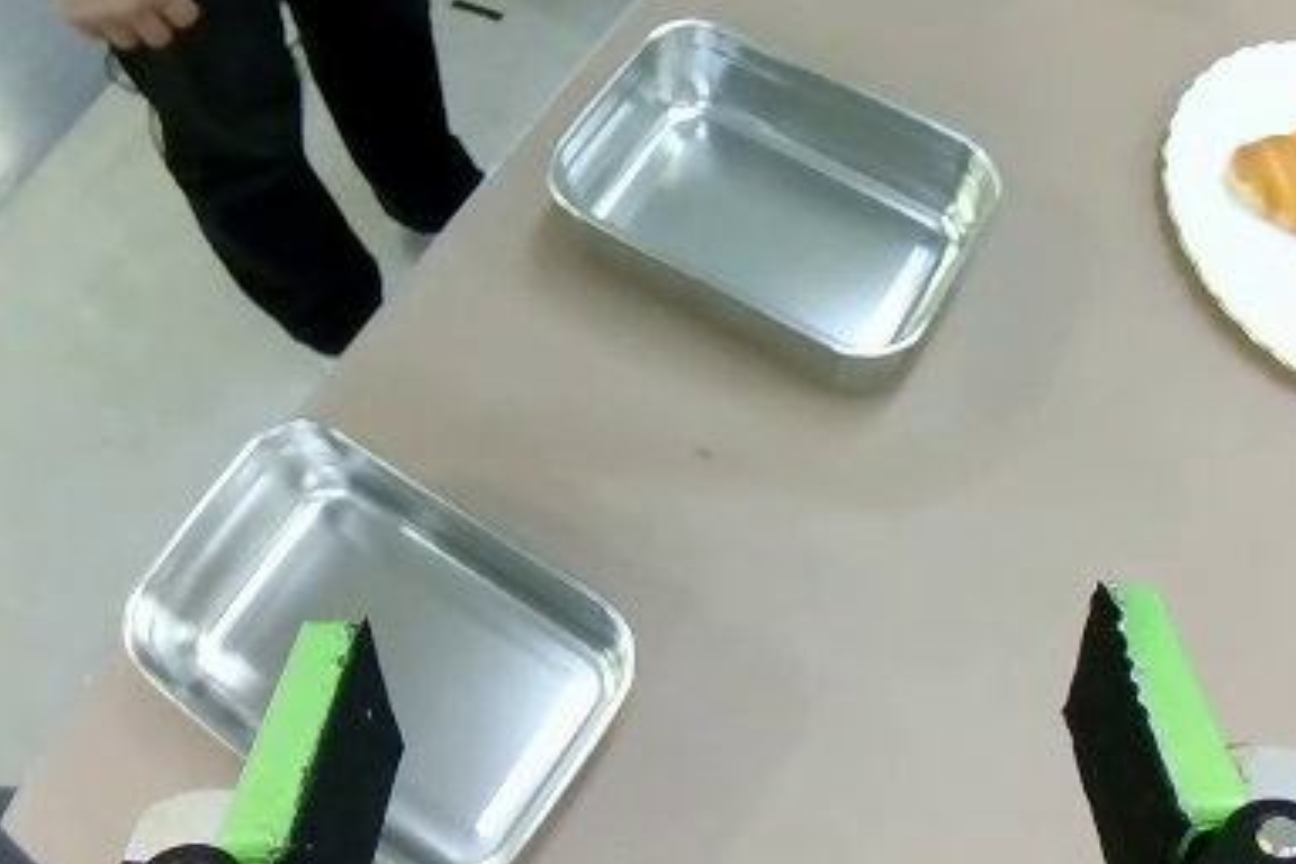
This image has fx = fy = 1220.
the shallow rectangular stainless-steel pan at x=794, y=204 maximum length: 18.6 centimetres
